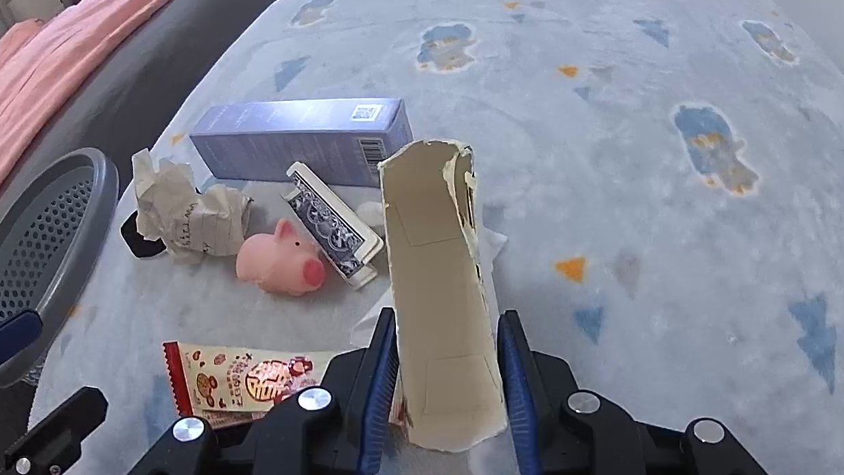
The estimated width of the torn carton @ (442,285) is 2.4 centimetres.
